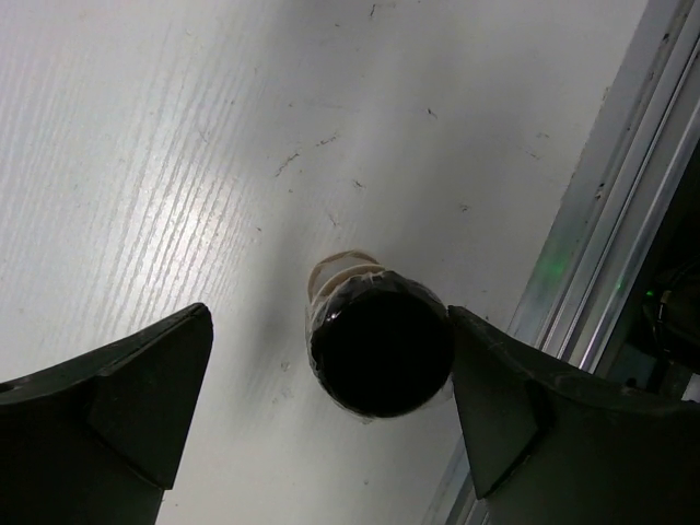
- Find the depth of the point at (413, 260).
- Around 222 millimeters.
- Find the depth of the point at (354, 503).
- Around 236 millimeters.
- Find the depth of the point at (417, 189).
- Around 217 millimeters.
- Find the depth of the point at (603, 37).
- Around 217 millimeters.
